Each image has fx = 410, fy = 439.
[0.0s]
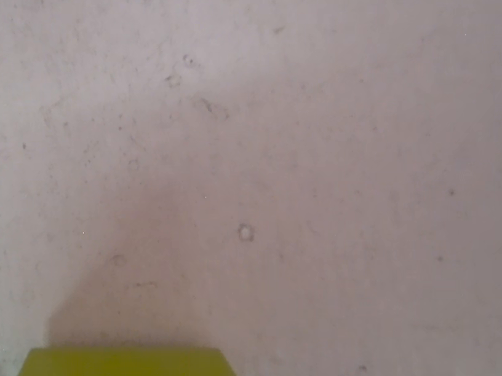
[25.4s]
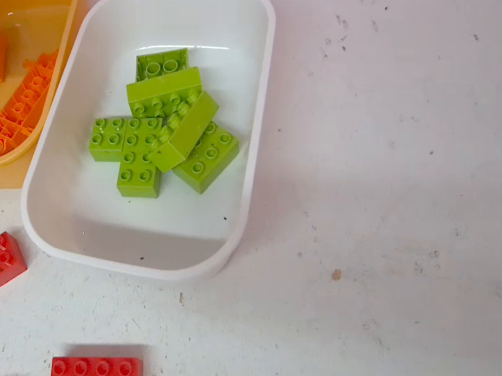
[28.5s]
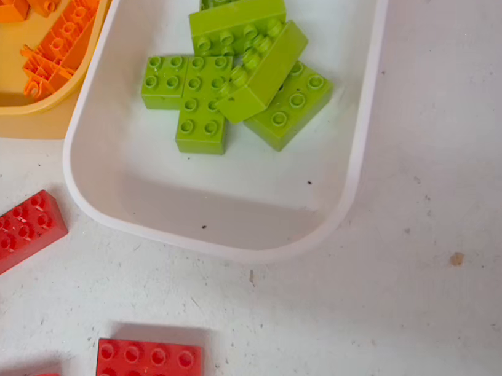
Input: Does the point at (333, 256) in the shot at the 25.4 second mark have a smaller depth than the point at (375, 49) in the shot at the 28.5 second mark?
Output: no
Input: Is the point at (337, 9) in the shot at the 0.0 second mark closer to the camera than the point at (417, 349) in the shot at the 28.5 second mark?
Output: yes
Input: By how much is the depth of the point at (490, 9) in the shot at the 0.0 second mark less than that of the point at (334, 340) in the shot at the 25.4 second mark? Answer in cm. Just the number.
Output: 17.2
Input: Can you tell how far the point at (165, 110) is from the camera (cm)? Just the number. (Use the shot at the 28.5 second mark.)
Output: 31.0
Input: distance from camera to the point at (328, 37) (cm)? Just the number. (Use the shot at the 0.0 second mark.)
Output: 12.0
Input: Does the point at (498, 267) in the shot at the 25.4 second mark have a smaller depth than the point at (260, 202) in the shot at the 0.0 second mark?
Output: no
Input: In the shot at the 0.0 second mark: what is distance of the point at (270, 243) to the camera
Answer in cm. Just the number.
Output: 11.6
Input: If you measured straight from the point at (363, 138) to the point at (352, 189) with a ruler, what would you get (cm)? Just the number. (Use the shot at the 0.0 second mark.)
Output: 1.3
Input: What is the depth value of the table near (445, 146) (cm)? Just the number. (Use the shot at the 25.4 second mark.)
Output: 37.1
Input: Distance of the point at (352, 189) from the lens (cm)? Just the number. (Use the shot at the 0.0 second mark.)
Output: 12.3
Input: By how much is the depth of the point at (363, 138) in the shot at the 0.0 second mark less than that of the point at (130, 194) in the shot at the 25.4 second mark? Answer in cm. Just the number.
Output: 21.1
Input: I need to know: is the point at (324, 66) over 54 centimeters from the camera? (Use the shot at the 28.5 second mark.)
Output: no
